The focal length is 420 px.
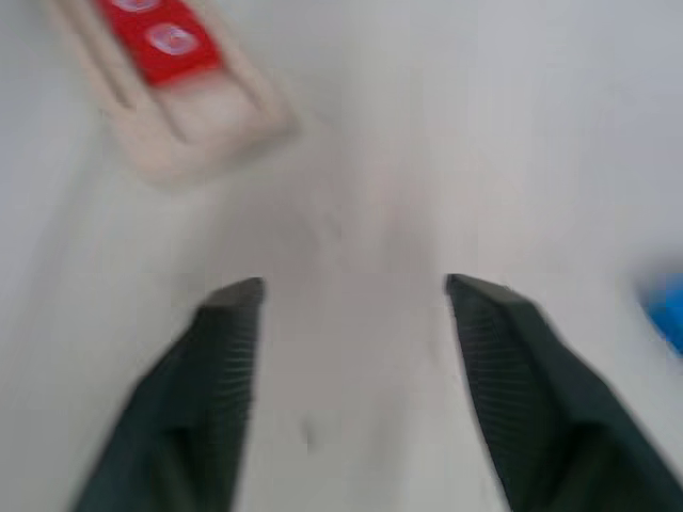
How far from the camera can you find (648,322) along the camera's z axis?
0.15 metres

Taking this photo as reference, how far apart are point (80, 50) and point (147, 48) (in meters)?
0.03

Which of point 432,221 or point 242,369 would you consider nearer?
point 242,369

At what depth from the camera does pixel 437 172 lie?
0.17 metres

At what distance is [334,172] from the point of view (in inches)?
6.63

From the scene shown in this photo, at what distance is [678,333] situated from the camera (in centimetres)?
14.1

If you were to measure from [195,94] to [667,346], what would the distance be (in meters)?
0.20

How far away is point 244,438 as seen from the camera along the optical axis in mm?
83

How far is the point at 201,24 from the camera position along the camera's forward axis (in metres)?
0.18

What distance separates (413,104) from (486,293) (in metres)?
0.13

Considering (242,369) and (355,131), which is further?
(355,131)

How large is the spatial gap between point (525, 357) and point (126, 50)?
19.3 cm

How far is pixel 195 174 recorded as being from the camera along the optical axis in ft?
0.53

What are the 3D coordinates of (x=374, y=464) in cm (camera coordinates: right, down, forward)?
(1.1, 5.6, 11.3)

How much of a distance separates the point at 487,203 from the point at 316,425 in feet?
0.35

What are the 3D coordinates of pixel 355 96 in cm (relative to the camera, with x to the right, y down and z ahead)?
(0.9, -7.0, 18.6)

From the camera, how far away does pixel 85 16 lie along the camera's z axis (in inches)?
7.12

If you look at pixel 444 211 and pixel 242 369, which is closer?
pixel 242 369

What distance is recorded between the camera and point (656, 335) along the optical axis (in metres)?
0.14

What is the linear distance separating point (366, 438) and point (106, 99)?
0.16m

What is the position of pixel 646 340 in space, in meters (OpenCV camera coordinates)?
(0.107, 0.029, 0.143)
